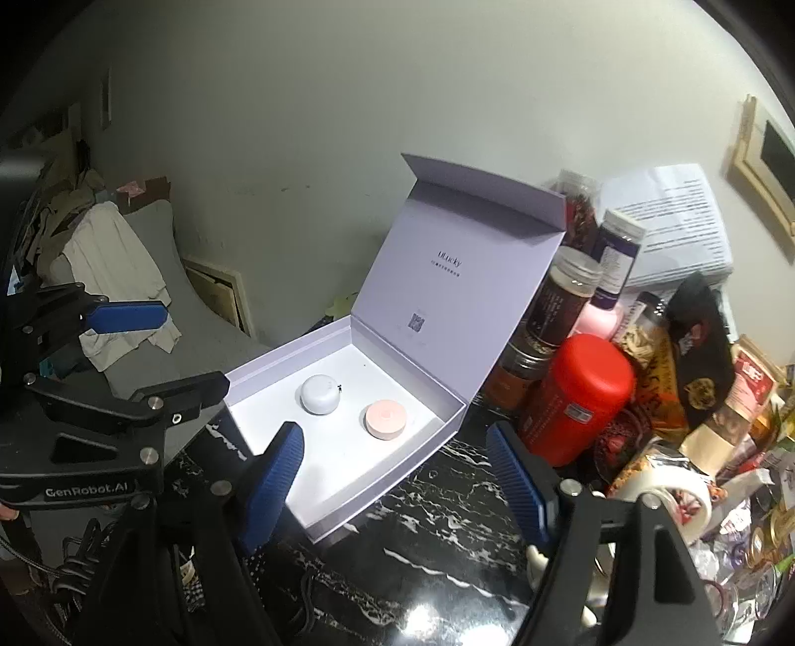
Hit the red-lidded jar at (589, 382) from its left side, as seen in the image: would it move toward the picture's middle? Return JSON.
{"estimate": "no"}
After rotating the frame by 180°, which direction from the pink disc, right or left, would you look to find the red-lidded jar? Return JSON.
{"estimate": "left"}
